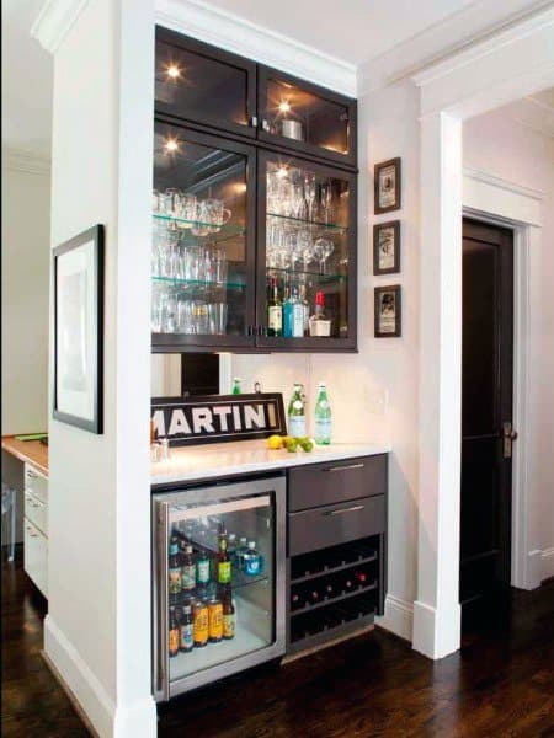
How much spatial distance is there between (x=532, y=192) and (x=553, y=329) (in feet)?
2.73

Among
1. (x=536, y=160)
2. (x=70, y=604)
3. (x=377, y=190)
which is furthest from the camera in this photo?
(x=536, y=160)

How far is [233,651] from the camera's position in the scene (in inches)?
91.4

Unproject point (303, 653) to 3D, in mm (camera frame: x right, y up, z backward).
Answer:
(118, -1266, -2557)

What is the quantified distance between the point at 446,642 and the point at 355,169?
7.55 ft

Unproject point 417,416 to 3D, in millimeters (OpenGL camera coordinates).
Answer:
(656, -221, -2678)

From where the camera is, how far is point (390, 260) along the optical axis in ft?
9.13

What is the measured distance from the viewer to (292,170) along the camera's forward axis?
9.14ft

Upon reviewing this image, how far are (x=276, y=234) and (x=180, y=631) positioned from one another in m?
1.80

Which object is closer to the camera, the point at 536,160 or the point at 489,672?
the point at 489,672

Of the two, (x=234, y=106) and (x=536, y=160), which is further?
(x=536, y=160)

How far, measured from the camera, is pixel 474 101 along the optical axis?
2.44m

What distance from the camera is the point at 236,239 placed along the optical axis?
8.54 ft

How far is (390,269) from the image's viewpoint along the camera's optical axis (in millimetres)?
2785

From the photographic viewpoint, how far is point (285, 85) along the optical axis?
2.73m

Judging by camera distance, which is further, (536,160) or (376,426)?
(536,160)

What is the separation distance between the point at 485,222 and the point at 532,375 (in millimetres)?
932

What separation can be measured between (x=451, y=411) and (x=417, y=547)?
2.15ft

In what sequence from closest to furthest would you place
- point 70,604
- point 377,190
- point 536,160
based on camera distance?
point 70,604, point 377,190, point 536,160

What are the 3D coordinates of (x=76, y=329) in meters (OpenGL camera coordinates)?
(-0.77, 0.15, -2.21)

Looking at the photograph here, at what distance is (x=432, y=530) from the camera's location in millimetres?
2582

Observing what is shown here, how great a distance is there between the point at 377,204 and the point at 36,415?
8.65 feet

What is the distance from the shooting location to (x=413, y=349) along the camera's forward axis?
106 inches
